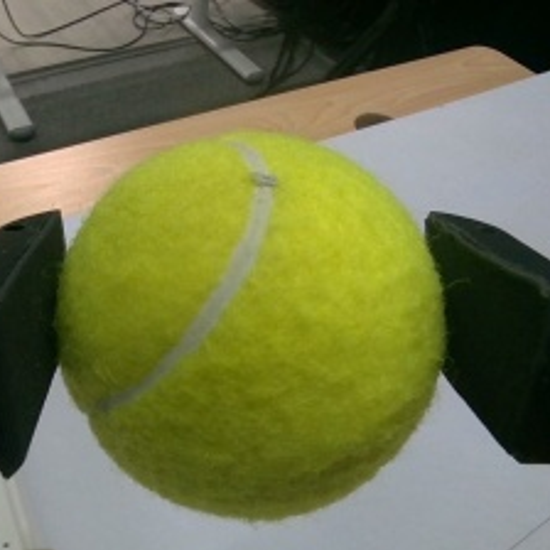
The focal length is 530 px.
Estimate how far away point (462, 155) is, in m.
0.455
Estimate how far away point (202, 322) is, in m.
0.063
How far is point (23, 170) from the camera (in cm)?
42.7
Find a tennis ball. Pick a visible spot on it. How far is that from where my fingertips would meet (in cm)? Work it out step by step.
Where the fingertips would meet: at (232, 271), depth ≈ 10.8 cm
Tennis ball: at (249, 305), depth ≈ 6.2 cm
Forward = object depth − fingertip depth = 6.2 − 10.8 = -4.6 cm
Right of the fingertips ≈ 0.0 cm
Down from the fingertips ≈ 0.6 cm
Total distance = √(forward² + right² + down²) = √((-4.6)² + 0.0² + 0.6²) = 4.6 cm
